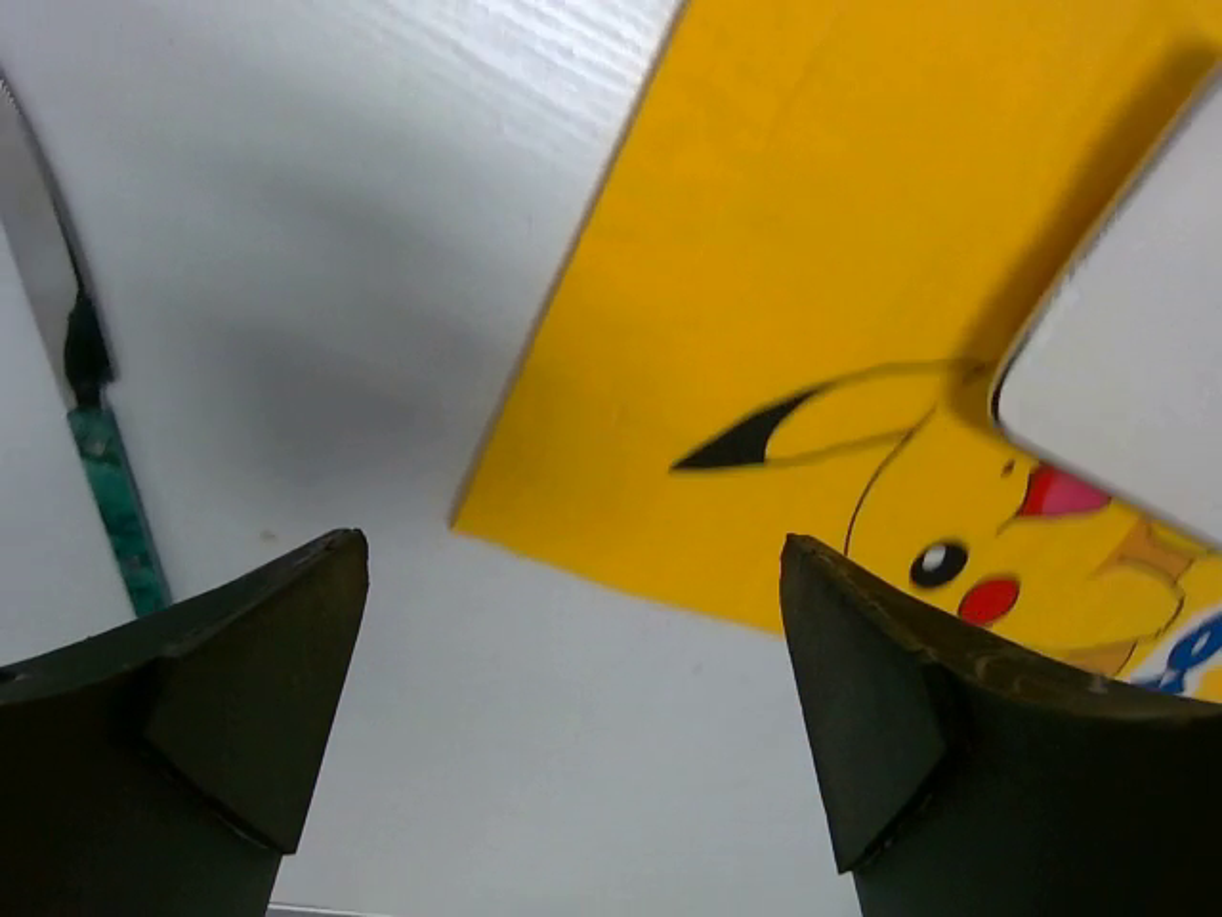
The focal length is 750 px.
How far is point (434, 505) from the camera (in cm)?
28.8
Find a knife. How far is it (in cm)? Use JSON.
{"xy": [44, 247], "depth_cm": 22.2}
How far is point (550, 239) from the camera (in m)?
0.25
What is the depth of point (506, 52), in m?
0.22
